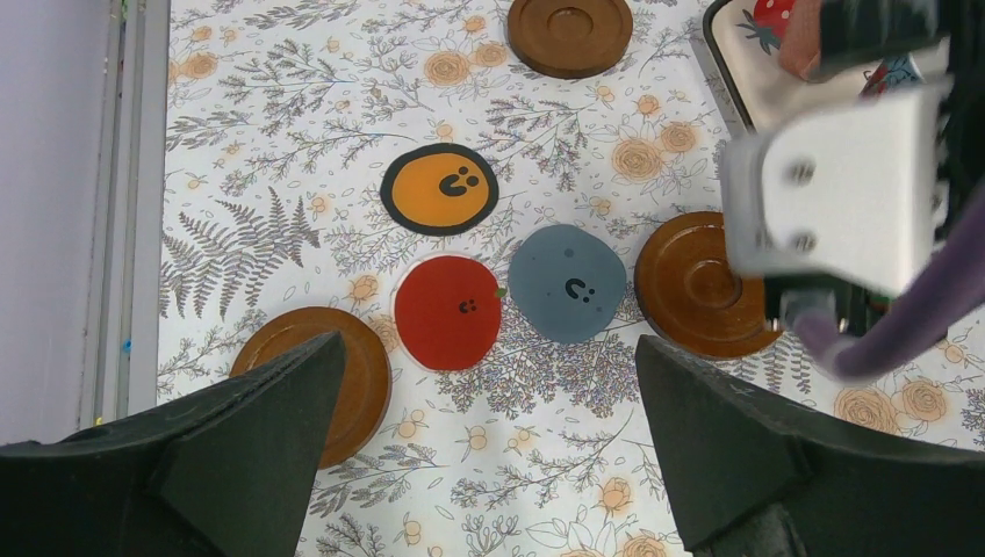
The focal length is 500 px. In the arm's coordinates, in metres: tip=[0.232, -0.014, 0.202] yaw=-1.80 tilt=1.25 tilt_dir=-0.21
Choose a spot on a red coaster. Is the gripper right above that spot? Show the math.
Red coaster: pixel (450, 304)
Going straight down, the gripper lands at: (500, 420)
Error right in the image ≈ -0.035 m
Error up in the image ≈ 0.080 m
Image right, in the arm's axes = (cos(yaw), sin(yaw)) = (cos(-1.80), sin(-1.80)) = (-0.227, -0.974)
Image up, in the arm's axes = (-sin(yaw), cos(yaw)) = (0.974, -0.227)
Move = error right × image right + error up × image up = -0.035 × (-0.227, -0.974) + 0.080 × (0.974, -0.227) = (0.086, 0.016) m
Goal = tip + move = (0.232, -0.014) + (0.086, 0.016) = (0.318, 0.002) m
Distance to move = √(0.086² + 0.016²) = 0.087 m
Lined up (within 0.02 m)? 0.087 ≥ 0.02, so no
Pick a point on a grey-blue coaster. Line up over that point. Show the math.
Grey-blue coaster: pixel (566, 267)
Going straight down, the gripper lands at: (500, 420)
Error right in the image ≈ 0.049 m
Error up in the image ≈ 0.108 m
Image right, in the arm's axes = (cos(yaw), sin(yaw)) = (cos(-1.80), sin(-1.80)) = (-0.227, -0.974)
Image up, in the arm's axes = (-sin(yaw), cos(yaw)) = (0.974, -0.227)
Move = error right × image right + error up × image up = 0.049 × (-0.227, -0.974) + 0.108 × (0.974, -0.227) = (0.094, -0.072) m
Goal = tip + move = (0.232, -0.014) + (0.094, -0.072) = (0.326, -0.086) m
Distance to move = √(0.094² + (-0.072)²) = 0.118 m
Lined up before moving (within 0.02 m)? 0.118 ≥ 0.02, so no
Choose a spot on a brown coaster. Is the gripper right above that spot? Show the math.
Brown coaster: pixel (699, 302)
Going straight down, the gripper lands at: (500, 420)
Error right in the image ≈ 0.140 m
Error up in the image ≈ 0.080 m
Image right, in the arm's axes = (cos(yaw), sin(yaw)) = (cos(-1.80), sin(-1.80)) = (-0.227, -0.974)
Image up, in the arm's axes = (-sin(yaw), cos(yaw)) = (0.974, -0.227)
Move = error right × image right + error up × image up = 0.140 × (-0.227, -0.974) + 0.080 × (0.974, -0.227) = (0.046, -0.155) m
Goal = tip + move = (0.232, -0.014) + (0.046, -0.155) = (0.278, -0.169) m
Distance to move = √(0.046² + (-0.155)²) = 0.162 m
Lined up (within 0.02 m)? 0.162 ≥ 0.02, so no
